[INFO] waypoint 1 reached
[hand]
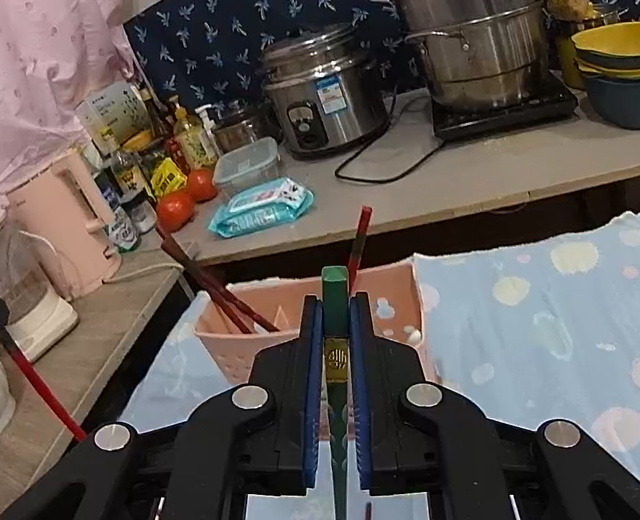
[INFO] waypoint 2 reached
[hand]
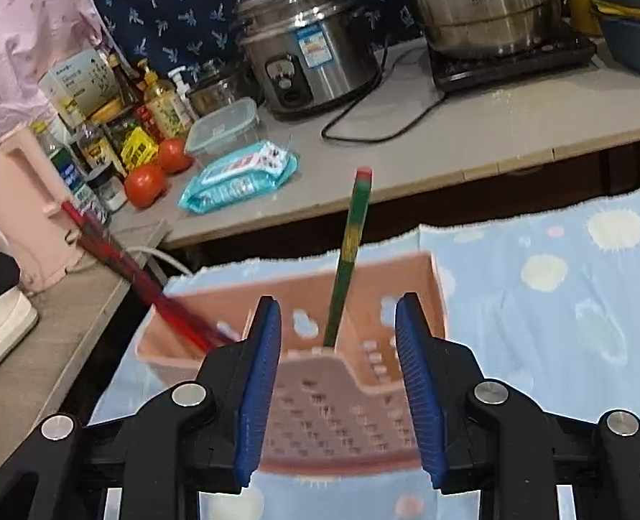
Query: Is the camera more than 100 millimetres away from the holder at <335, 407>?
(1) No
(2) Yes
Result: (2)
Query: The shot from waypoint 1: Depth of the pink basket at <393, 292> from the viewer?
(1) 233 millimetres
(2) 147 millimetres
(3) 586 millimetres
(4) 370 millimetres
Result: (4)
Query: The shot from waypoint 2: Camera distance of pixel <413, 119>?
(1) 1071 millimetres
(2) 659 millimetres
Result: (2)
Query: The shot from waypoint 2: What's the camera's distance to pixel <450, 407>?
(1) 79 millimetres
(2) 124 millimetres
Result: (1)
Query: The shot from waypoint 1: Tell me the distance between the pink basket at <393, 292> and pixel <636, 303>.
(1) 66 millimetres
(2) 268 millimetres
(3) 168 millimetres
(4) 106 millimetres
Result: (2)
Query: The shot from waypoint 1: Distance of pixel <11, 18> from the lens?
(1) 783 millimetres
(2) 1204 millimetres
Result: (1)
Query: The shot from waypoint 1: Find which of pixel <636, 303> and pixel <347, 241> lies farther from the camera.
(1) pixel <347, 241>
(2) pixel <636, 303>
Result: (1)
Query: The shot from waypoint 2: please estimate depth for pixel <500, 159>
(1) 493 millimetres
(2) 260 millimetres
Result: (1)
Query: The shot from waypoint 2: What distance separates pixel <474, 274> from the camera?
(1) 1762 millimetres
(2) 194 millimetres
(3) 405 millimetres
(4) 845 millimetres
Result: (3)
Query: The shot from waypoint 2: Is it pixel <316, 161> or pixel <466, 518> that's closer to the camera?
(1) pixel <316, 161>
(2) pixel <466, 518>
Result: (2)
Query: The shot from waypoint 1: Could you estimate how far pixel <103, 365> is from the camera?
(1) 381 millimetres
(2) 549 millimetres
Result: (2)
